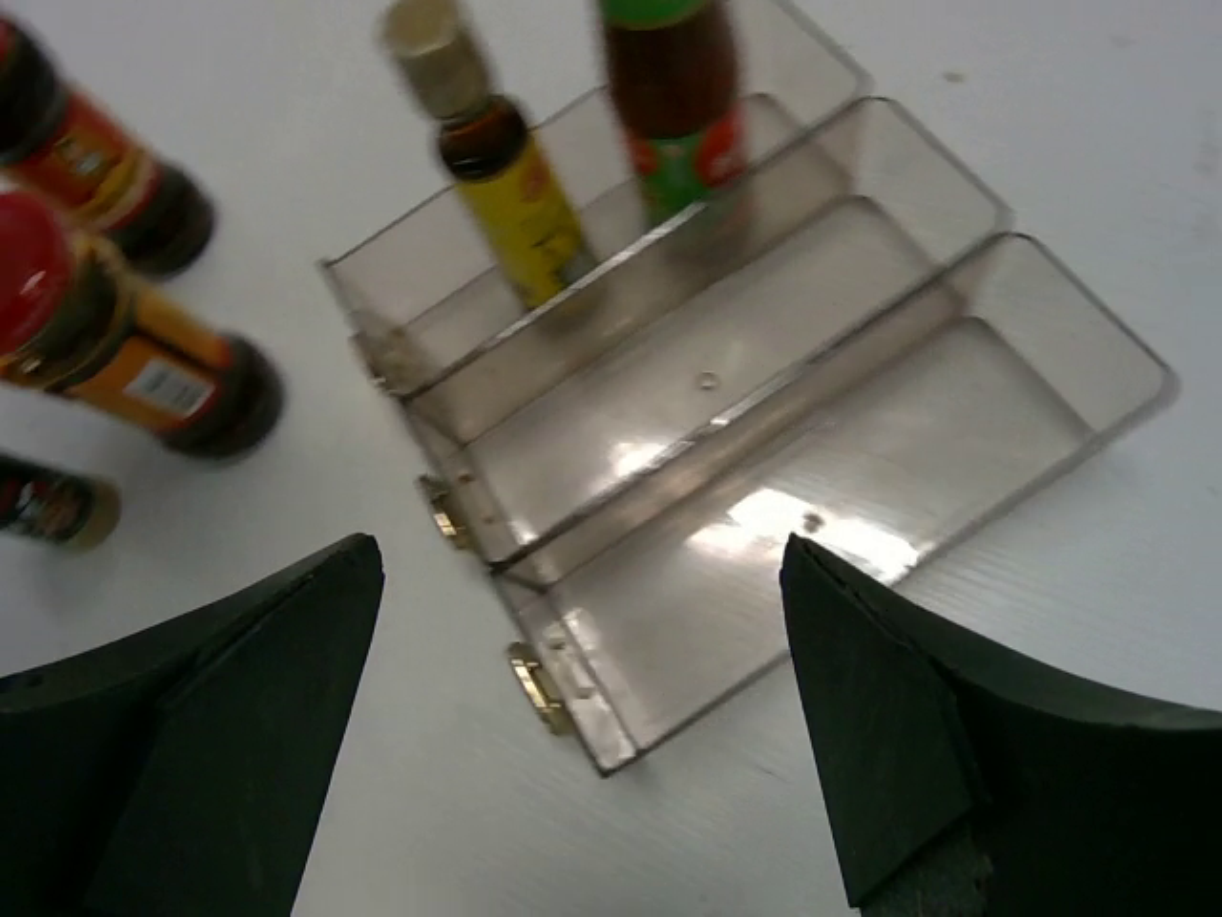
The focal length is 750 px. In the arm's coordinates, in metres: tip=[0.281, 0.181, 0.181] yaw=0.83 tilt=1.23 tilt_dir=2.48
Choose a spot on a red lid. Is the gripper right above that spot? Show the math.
Red lid: pixel (35, 256)
Spot straight below the gripper: (688, 645)
Gap right in the image ≈ -0.204 m
Gap up in the image ≈ 0.120 m
Image right, in the arm's axes = (cos(yaw), sin(yaw)) = (cos(0.83), sin(0.83)) = (0.675, 0.738)
Image up, in the arm's axes = (-sin(yaw), cos(yaw)) = (-0.738, 0.675)
Move = gap right × image right + gap up × image up = -0.204 × (0.675, 0.738) + 0.120 × (-0.738, 0.675) = (-0.226, -0.070) m
New position = tip + move = (0.281, 0.181) + (-0.226, -0.070) = (0.055, 0.111) m
Length of the move = √((-0.226)² + (-0.070)²) = 0.237 m
Lined up (within 0.02 m)? 0.237 ≥ 0.02, so no
